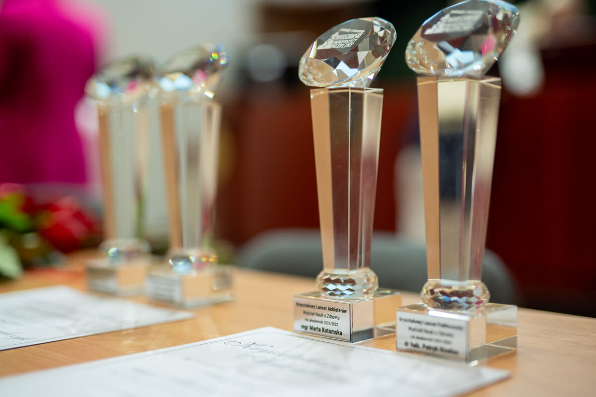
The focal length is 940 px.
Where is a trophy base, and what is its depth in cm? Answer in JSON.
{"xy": [458, 331], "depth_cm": 69.6}
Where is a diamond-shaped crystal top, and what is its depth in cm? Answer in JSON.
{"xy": [348, 53], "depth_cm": 74.3}
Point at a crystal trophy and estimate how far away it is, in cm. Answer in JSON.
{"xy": [346, 181], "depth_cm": 76.7}
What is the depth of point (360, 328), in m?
0.765
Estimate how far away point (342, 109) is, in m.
0.761
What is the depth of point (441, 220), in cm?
72.9
